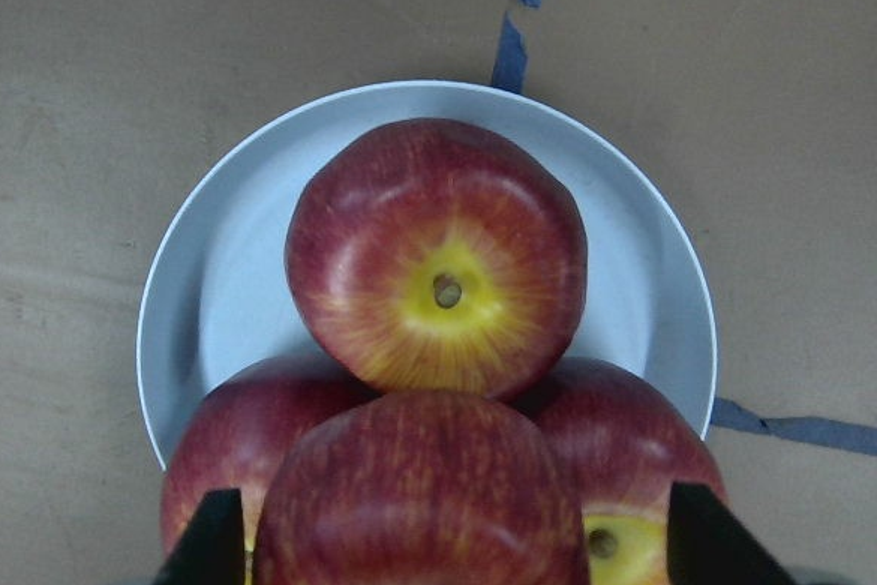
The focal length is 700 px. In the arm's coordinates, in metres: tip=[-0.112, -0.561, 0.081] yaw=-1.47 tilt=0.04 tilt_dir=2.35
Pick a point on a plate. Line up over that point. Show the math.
Plate: at (219, 311)
Where the gripper would land: (444, 387)
Error right in the picture ≈ -0.075 m
Error up in the picture ≈ 0.030 m
Picture right, in the arm's axes = (cos(yaw), sin(yaw)) = (cos(-1.47), sin(-1.47)) = (0.101, -0.995)
Picture up, in the arm's axes = (-sin(yaw), cos(yaw)) = (0.995, 0.101)
Move = error right * picture right + error up * picture up = -0.075 * (0.101, -0.995) + 0.030 * (0.995, 0.101) = (0.022, 0.078) m
Target = tip + move = (-0.112, -0.561) + (0.022, 0.078) = (-0.090, -0.483) m
Length of the move = sqrt(0.022^2 + 0.078^2) = 0.081 m
Lined up before the move (within 0.02 m)? 0.081 >= 0.02, so no
